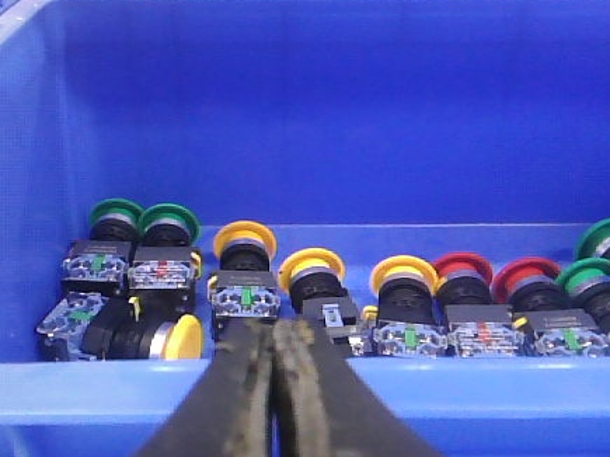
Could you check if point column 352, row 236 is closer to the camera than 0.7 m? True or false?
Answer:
True.
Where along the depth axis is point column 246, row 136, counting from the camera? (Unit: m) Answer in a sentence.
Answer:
Point column 246, row 136 sits 0.438 m from the camera.
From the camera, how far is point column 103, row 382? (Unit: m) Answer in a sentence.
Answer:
The camera sees point column 103, row 382 at a depth of 0.134 m.
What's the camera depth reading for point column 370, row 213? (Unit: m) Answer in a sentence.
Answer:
The camera sees point column 370, row 213 at a depth of 0.477 m.
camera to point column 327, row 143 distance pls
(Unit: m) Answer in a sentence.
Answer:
The distance from the camera to point column 327, row 143 comes out to 0.445 m.
